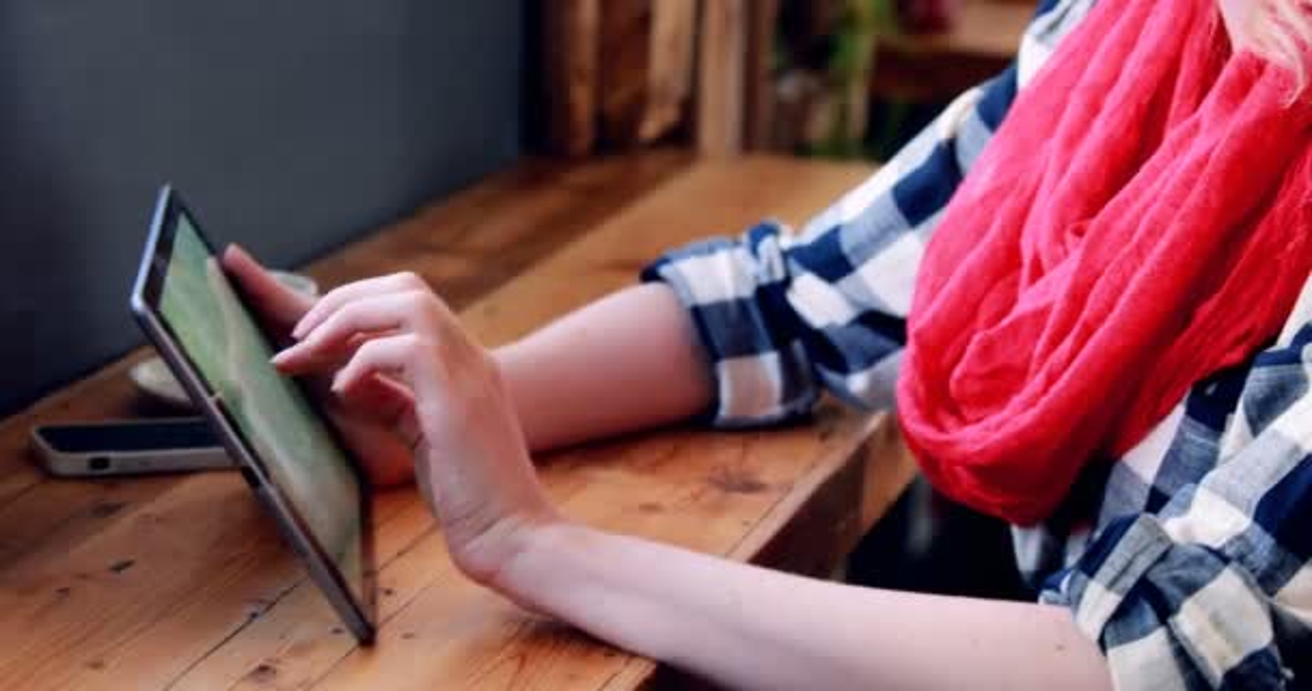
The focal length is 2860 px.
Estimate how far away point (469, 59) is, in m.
2.138
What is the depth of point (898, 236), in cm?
167.5
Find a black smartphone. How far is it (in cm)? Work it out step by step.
Position in the image: (128, 448)
Endpoints: (35, 448), (221, 445)
Size in pixels = √((221 − 35)² + (448 − 445)²) = 186 px
Real size ≈ 10.4 cm
Depth = focal length × real size / size in pixels = 2860 × 10.4 / 186 = 159.9 cm
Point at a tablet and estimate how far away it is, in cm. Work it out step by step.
Position in the image: (257, 411)
Endpoints: (154, 217), (370, 640)
Size in pixels = √((370 − 154)² + (640 − 217)²) = 475 px
Real size ≈ 23.8 cm
Depth = focal length × real size / size in pixels = 2860 × 23.8 / 475 = 143.3 cm
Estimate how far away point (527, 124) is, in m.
2.265
